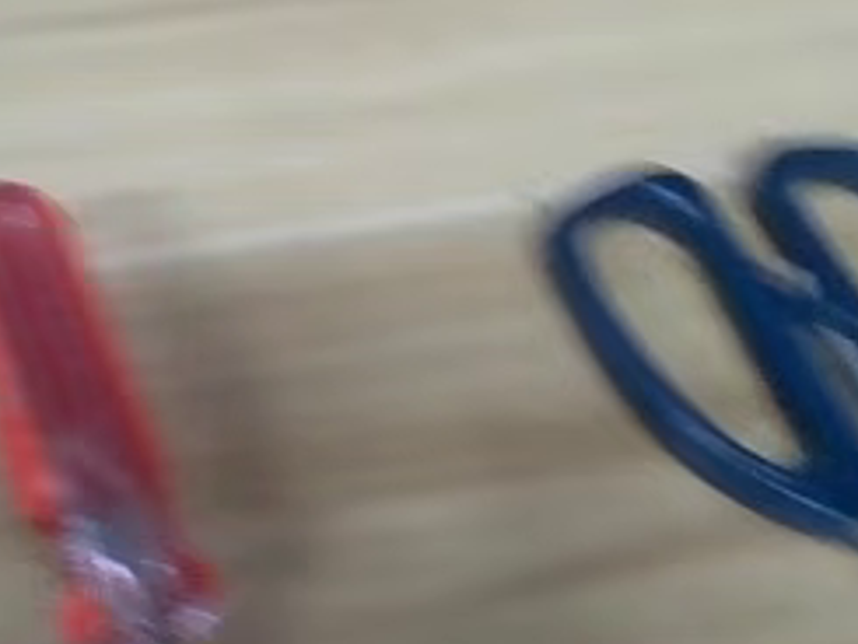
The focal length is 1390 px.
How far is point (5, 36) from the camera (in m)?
0.285
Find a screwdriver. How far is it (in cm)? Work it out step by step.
Pixel: (64, 418)
Opposite edges: (58, 567), (178, 519)
Apparent size = √((178 - 58)² + (567 - 519)²) = 129 px
True size ≈ 1.8 cm
Distance = focal length × true size / apparent size = 1390 × 1.8 / 129 = 19.4 cm
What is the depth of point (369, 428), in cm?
22.9
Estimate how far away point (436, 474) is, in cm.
22.5
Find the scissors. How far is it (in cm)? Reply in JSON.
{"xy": [765, 337], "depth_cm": 24.3}
